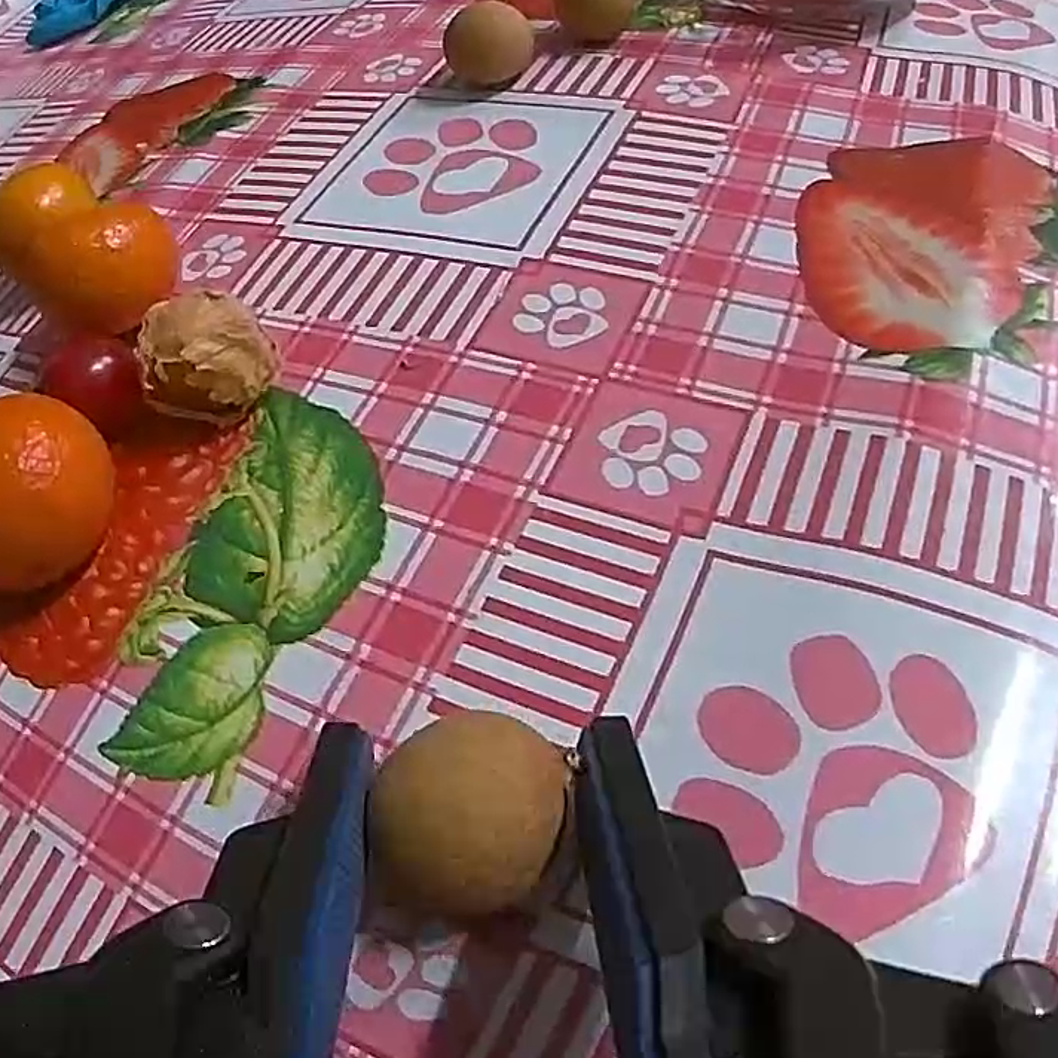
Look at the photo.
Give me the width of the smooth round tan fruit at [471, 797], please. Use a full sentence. The smooth round tan fruit at [471, 797] measures 2.4 centimeters across.
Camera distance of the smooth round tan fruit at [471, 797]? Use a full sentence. Seen from the camera, the smooth round tan fruit at [471, 797] lies at a depth of 10.7 centimeters.
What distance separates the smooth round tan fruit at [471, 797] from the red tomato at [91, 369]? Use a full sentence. Measured point to point, the smooth round tan fruit at [471, 797] and the red tomato at [91, 369] are 12.8 centimeters apart.
